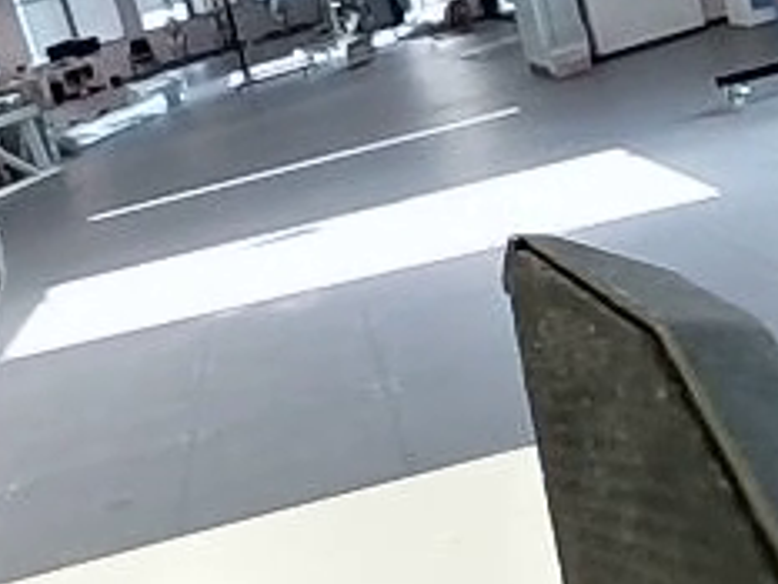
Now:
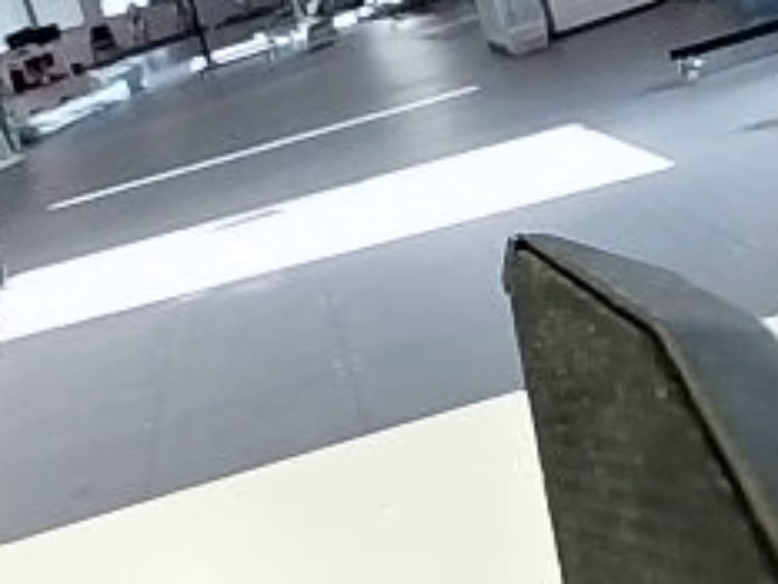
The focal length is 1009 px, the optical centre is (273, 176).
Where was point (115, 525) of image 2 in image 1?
[184, 549]
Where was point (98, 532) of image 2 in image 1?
[168, 555]
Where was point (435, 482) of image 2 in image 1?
[502, 519]
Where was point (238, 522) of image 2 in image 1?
[307, 551]
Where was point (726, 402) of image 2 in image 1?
on the gripper
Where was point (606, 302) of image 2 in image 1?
on the gripper
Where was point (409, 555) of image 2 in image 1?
out of view
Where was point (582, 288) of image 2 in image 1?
on the gripper
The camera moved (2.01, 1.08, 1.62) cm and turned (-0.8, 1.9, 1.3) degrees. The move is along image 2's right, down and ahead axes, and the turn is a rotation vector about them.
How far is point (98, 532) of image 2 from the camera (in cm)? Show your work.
Match in image 1: (168, 555)
Lens distortion: small
Without the rotation = (168, 555) rotated by (0.8, -1.9, -1.3) degrees = (143, 543)
Shift in x = 143 - 98 = 45 px
Pixels from centre = 143 - 273 = -130 px
Depth = (focal length × move right - pixels from centre × move ahead) / shift = (1009 × 2.01 - (-130) × 1.62) / 45 = (2028.09 - (-210.6)) / 45 = 2238.69 / 45 = 49.7 cm
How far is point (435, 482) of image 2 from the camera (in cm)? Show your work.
Match in image 1: (502, 519)
Lens distortion: small
Without the rotation = (502, 519) rotated by (0.8, -1.9, -1.3) degrees = (474, 496)
Shift in x = 474 - 435 = 39 px
Pixels from centre = 474 - 273 = 201 px
Depth = (focal length × move right - pixels from centre × move ahead) / shift = (1009 × 2.01 - 201 × 1.62) / 39 = (2028.09 - 325.62) / 39 = 1702.47 / 39 = 43.7 cm
